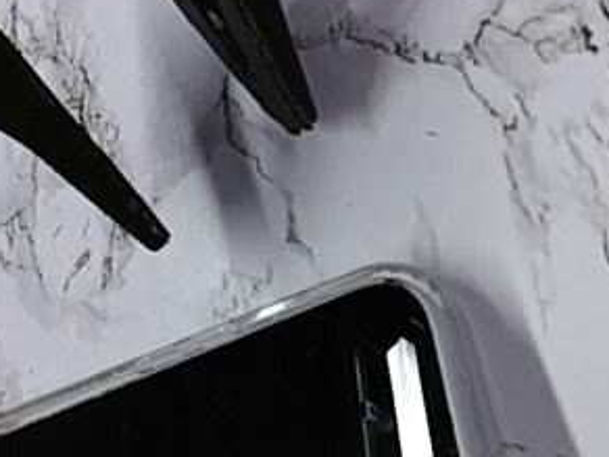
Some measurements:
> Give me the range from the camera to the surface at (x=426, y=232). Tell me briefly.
Roughly 136 mm.
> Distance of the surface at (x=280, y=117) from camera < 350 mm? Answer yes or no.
Yes
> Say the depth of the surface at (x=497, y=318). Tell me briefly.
It's roughly 124 mm from the lens.
